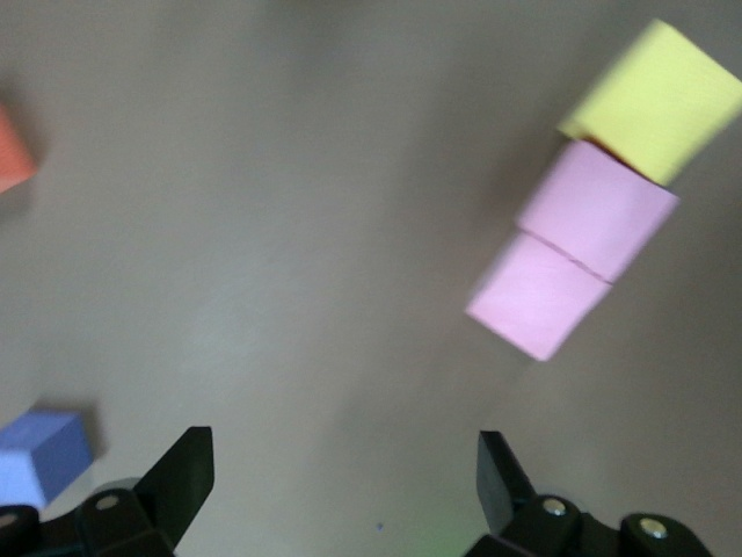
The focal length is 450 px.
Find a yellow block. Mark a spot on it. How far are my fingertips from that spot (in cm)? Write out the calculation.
Where the fingertips would meet: pixel (346, 453), depth ≈ 16.4 cm
Yellow block: pixel (666, 98), depth ≈ 23.7 cm
Ahead = object depth - fingertip depth = 23.7 - 16.4 = 7.3 cm
Right of the fingertips ≈ 16.5 cm
Down from the fingertips ≈ -16.1 cm
Total distance = √(ahead² + right² + down²) = √(7.3² + 16.5² + (-16.1)²) = 24.2 cm
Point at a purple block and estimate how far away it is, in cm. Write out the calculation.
Pixel: (44, 451)
Edge pixels: (45, 411), (45, 505)
Apparent size = 505 - 411 = 94 px
Actual size ≈ 8.9 cm
Depth = focal length × actual size / apparent size = 450 × 8.9 / 94 = 42.6 cm
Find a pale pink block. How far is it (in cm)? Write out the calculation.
Pixel: (594, 208)
Edge pixels: (545, 179), (646, 241)
Apparent size = √((646 - 545)² + (241 - 179)²) = 119 px
Actual size ≈ 6.7 cm
Depth = focal length × actual size / apparent size = 450 × 6.7 / 119 = 25.3 cm
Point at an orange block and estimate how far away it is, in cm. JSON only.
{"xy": [16, 165], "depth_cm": 36.7}
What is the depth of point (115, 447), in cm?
44.7
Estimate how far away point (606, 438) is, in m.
0.362
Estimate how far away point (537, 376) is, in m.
0.356
